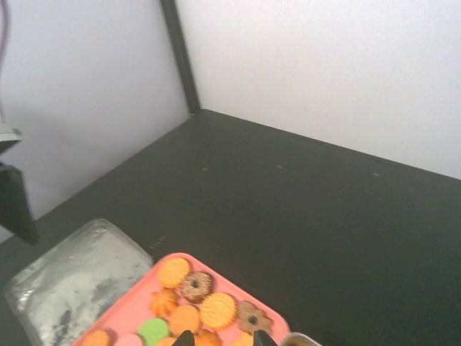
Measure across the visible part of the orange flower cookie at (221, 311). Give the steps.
True size ≈ 4.6 cm
Edge pixels: (200, 311), (236, 311)
Size in the image = 236 - 200 = 36 px
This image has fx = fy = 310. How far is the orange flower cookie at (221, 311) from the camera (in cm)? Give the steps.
Distance = focal length * true size / size in the image = 310 * 4.6 / 36 = 39.6 cm
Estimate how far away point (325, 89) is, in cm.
60.0
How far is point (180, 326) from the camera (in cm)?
38.7
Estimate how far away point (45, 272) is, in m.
0.508
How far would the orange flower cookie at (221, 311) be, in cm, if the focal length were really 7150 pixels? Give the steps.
Distance = focal length * true size / size in the image = 7150 * 4.6 / 36 = 913.6 cm
